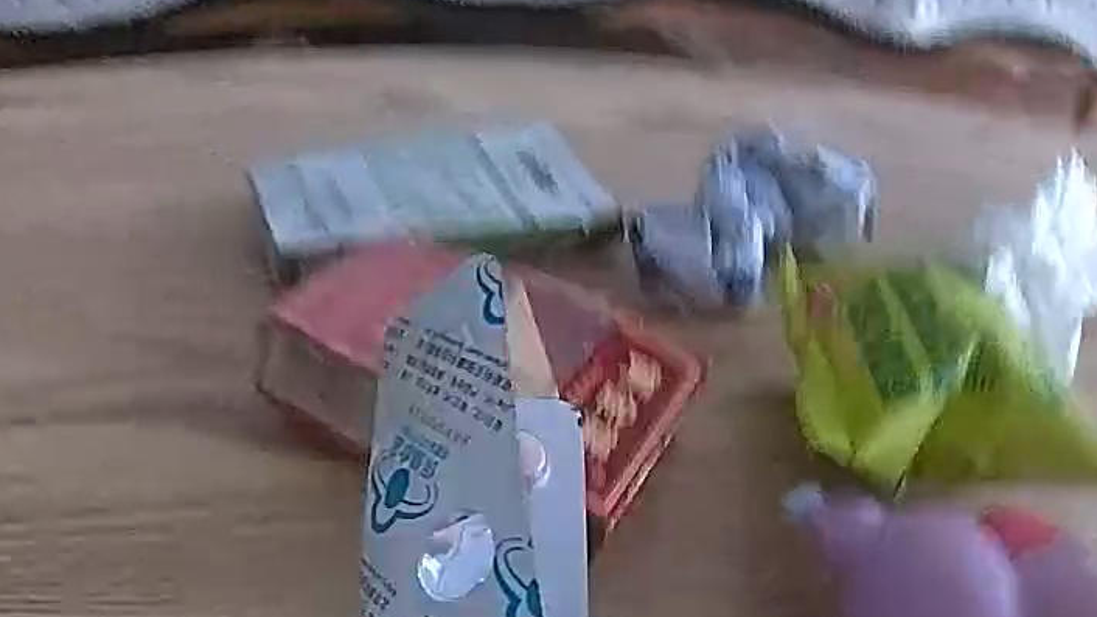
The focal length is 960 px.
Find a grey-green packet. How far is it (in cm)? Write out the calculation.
Pixel: (428, 184)
Opposite edges: (258, 207), (593, 175)
Size in the image = sqrt((593 - 258)^2 + (207 - 175)^2) = 337 px
Real size ≈ 10.4 cm
Depth = focal length * real size / size in the image = 960 * 10.4 / 337 = 29.6 cm
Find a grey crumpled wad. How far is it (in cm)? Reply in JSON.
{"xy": [746, 207], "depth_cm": 26.1}
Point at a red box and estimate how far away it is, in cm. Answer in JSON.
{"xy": [614, 386], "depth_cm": 21.0}
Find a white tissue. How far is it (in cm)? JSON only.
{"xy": [1065, 238], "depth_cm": 26.8}
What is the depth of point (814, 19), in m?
0.88
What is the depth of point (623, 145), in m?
0.34
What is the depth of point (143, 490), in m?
0.21
